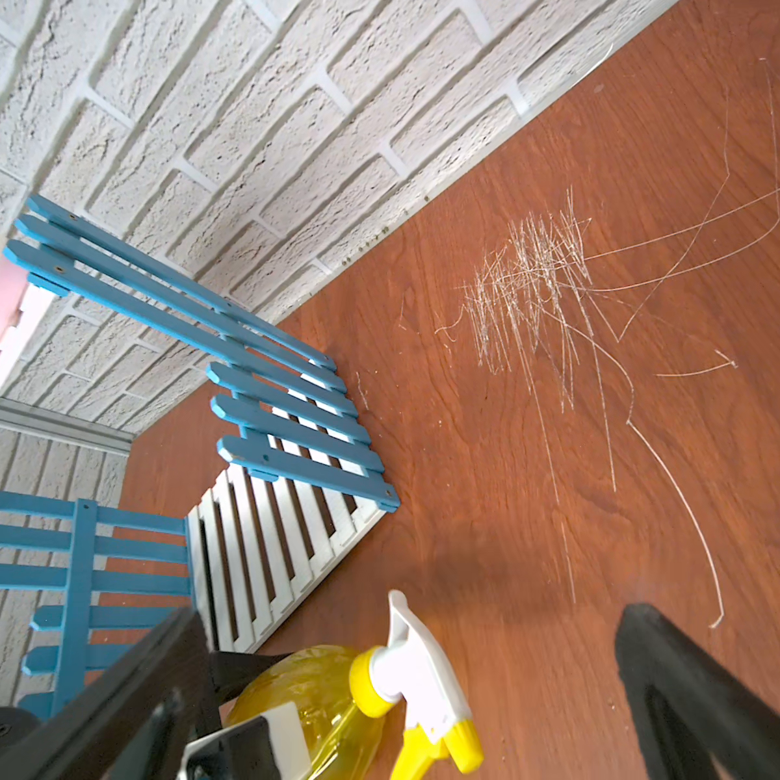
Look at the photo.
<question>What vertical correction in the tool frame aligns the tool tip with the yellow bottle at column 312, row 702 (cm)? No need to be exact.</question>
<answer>The gripper-frame vertical offset from the gripper line to the yellow bottle at column 312, row 702 comes out to 20 cm down.</answer>
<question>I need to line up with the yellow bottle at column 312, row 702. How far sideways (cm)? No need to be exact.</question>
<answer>Measured sideways from the fingers, the position of the yellow bottle at column 312, row 702 is 7 cm to the left.</answer>
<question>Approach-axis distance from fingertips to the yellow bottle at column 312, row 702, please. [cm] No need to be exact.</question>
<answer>The approach-axis offset between the TCP and the yellow bottle at column 312, row 702 is 10 cm.</answer>
